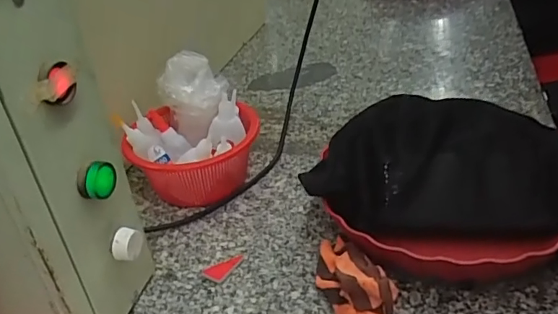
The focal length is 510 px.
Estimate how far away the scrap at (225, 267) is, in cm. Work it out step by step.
Endpoints: (202, 275), (243, 258)
Real size ≈ 4.2 cm
Size in pixels = √((243 − 202)² + (275 − 258)²) = 44 px
Depth = focal length × real size ÷ size in pixels = 510 × 4.2 ÷ 44 = 48.7 cm
